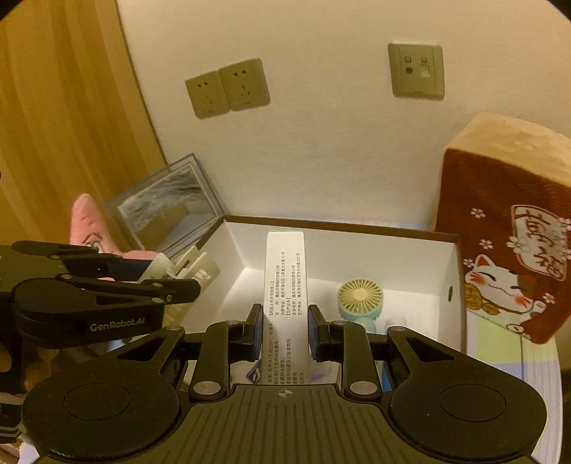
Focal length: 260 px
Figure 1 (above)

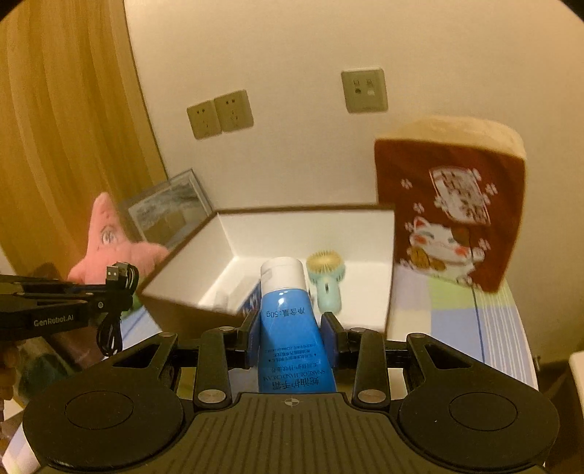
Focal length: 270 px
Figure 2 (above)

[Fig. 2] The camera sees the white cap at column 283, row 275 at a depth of 14.3 centimeters.
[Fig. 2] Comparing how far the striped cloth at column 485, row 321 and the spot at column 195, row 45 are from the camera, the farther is the spot at column 195, row 45.
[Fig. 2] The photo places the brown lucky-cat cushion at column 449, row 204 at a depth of 33.6 centimeters.
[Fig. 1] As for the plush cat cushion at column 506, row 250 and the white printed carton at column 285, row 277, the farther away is the plush cat cushion.
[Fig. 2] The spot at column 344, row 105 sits 49.1 centimeters from the camera.
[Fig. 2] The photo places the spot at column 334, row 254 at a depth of 46.5 centimeters.
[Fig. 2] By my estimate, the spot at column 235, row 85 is 52.1 centimeters from the camera.
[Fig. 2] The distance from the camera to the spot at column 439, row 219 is 35.9 centimeters.
